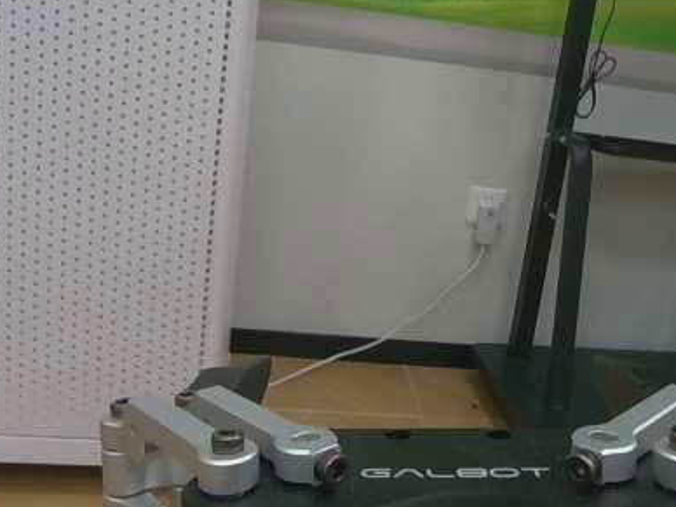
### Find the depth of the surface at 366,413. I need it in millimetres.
1390

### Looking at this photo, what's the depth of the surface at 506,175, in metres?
1.504

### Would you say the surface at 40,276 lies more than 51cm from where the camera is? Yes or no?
Yes.

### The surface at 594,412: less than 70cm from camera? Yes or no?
No.

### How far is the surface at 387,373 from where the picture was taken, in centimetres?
156.2

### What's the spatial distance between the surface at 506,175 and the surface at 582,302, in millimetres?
370

